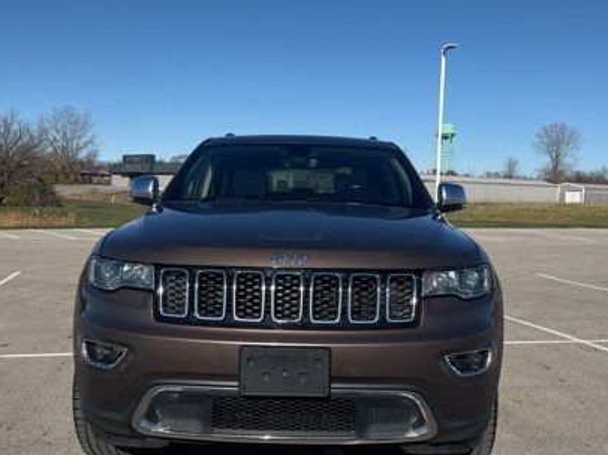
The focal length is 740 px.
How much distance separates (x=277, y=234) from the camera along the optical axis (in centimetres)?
339

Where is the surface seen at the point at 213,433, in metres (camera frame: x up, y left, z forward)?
(-0.87, 0.38, 3.14)

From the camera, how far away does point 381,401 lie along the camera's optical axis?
10.2 ft

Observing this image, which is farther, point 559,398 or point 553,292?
point 553,292

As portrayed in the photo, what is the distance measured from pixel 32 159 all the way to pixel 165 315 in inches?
1697

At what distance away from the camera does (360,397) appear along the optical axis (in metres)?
3.09

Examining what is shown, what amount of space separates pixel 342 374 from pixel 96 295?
1.19 meters

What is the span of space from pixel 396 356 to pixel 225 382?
0.72 meters

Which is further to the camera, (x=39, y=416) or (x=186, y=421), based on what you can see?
(x=39, y=416)

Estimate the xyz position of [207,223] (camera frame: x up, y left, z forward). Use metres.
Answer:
(0.02, 0.47, 3.61)

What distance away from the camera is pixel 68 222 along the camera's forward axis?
29992 millimetres

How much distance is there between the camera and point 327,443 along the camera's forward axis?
124 inches

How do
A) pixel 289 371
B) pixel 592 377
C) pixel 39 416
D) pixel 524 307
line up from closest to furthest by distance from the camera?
pixel 289 371, pixel 39 416, pixel 592 377, pixel 524 307

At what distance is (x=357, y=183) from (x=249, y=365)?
218 centimetres

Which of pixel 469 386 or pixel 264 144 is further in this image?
pixel 264 144

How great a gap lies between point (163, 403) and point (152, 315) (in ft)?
1.24

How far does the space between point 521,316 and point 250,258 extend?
6.55 meters

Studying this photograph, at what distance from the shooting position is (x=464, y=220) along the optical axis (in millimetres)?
40181

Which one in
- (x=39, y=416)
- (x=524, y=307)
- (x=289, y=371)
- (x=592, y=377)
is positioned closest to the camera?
(x=289, y=371)

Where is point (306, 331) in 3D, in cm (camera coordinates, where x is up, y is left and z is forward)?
(-44, -1, 312)

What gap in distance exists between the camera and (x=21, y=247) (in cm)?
1805

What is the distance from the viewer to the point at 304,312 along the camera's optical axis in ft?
10.4

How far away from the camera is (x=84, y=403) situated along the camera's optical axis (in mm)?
3362
